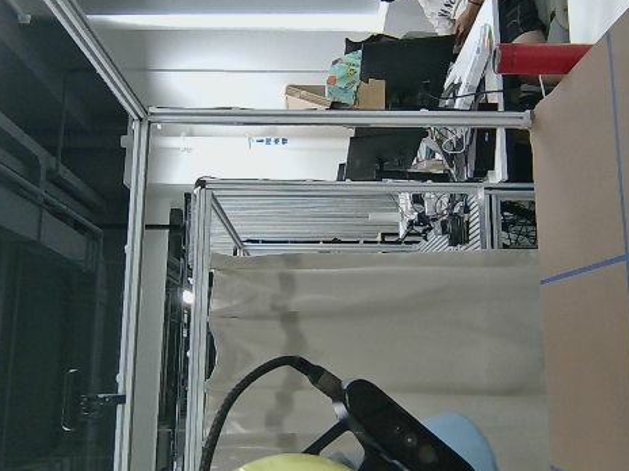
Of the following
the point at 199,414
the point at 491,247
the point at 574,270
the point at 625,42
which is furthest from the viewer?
the point at 491,247

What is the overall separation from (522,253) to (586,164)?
863 mm

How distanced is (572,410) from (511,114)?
66.6 centimetres

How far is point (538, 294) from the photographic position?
199.4cm

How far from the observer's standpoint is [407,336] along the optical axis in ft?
6.46

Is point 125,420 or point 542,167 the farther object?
point 542,167

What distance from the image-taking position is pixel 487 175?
7.136 feet

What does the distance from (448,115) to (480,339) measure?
0.82 meters

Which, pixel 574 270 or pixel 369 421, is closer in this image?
pixel 369 421

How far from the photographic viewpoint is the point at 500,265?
200.4 cm

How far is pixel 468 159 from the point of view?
7.340 ft

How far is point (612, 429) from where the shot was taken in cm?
107.0

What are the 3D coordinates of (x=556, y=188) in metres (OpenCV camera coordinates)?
(0.512, -0.099, 1.331)

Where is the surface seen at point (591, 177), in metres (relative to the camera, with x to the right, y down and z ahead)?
(0.511, -0.106, 1.159)

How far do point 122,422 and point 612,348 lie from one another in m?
0.96

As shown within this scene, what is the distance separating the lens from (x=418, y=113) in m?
1.46

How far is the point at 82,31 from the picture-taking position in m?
1.04

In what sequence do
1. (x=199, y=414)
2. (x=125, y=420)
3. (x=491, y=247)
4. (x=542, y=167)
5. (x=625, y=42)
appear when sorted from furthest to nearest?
(x=491, y=247) → (x=199, y=414) → (x=542, y=167) → (x=125, y=420) → (x=625, y=42)

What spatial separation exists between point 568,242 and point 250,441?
1.13 m

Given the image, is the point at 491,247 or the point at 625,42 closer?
the point at 625,42

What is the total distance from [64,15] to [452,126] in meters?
0.86

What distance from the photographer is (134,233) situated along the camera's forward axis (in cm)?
141.0

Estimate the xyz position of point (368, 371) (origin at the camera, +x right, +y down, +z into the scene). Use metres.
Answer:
(0.167, 0.425, 1.950)
